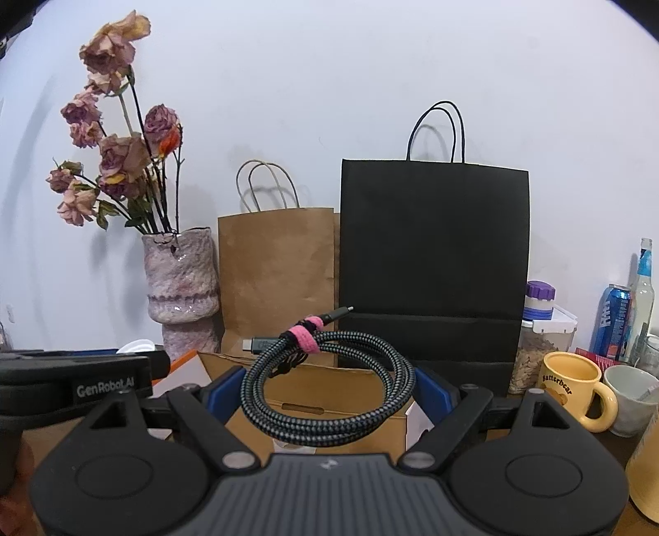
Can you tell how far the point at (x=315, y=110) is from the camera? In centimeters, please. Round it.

45

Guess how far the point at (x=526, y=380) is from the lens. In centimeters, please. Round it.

38

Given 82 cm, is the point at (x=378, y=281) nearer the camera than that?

yes

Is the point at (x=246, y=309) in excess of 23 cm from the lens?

yes

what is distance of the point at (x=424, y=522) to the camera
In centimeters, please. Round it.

4

